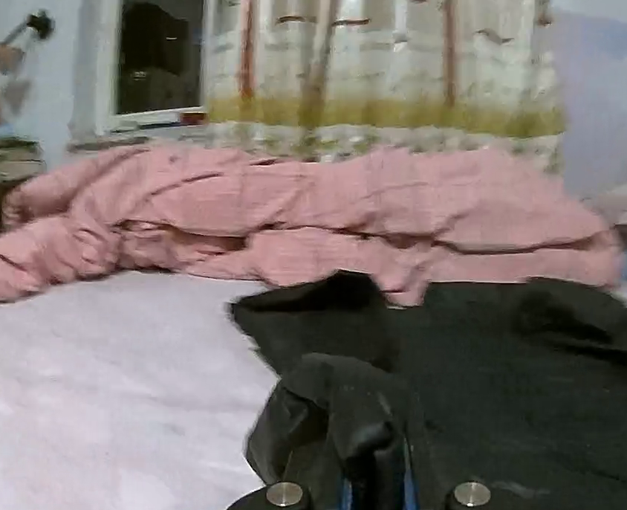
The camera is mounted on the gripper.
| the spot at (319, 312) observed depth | 636 mm |
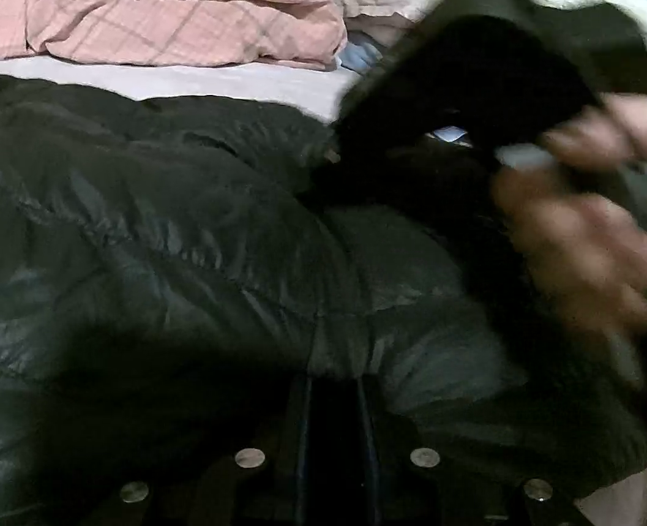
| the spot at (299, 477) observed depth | 71 mm |
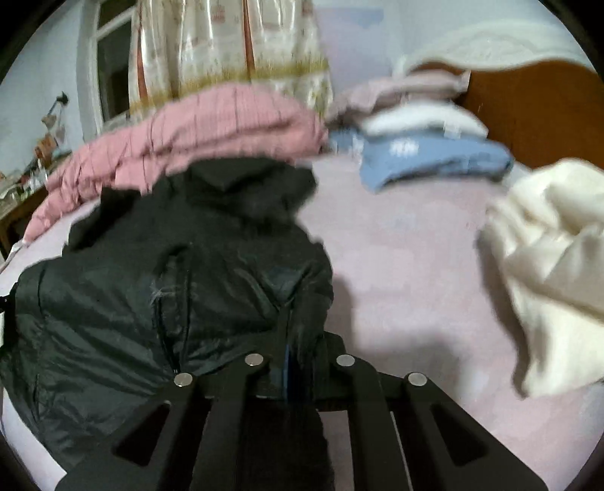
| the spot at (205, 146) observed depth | 526 mm |
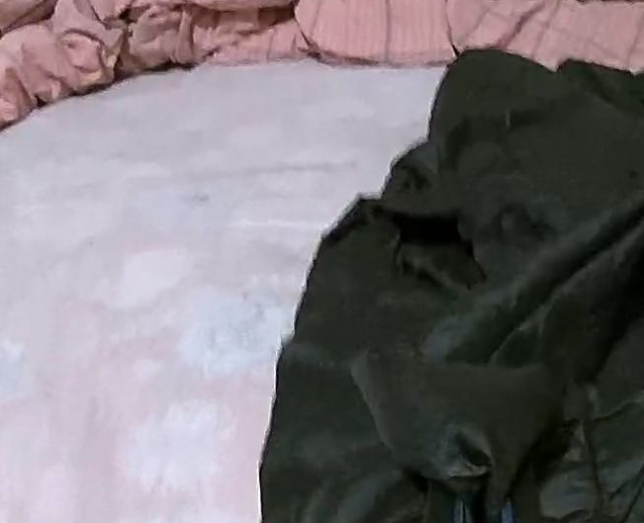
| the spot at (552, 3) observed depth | 682 mm |
